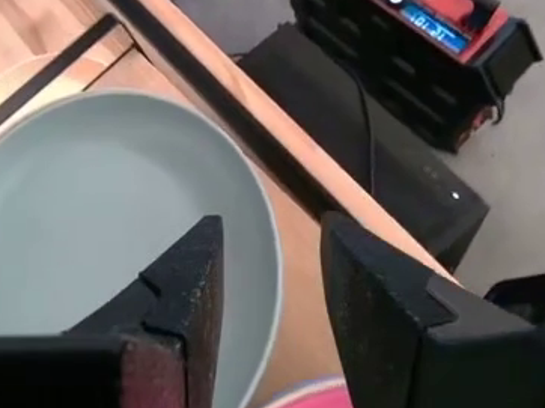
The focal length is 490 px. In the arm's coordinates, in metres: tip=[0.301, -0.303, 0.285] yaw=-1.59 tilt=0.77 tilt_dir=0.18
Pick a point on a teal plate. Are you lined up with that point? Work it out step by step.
Teal plate: at (83, 241)
Where the gripper would land if it went straight down: (307, 305)
Error right in the image ≈ -0.112 m
Error up in the image ≈ 0.028 m
Image right, in the arm's axes = (cos(yaw), sin(yaw)) = (cos(-1.59), sin(-1.59)) = (-0.019, -1.000)
Image up, in the arm's axes = (-sin(yaw), cos(yaw)) = (1.000, -0.019)
Move = error right × image right + error up × image up = -0.112 × (-0.019, -1.000) + 0.028 × (1.000, -0.019) = (0.030, 0.111) m
Goal = tip + move = (0.301, -0.303) + (0.030, 0.111) = (0.331, -0.192) m
Distance to move = √(0.030² + 0.111²) = 0.115 m
Lined up (within 0.02 m)? 0.115 ≥ 0.02, so no
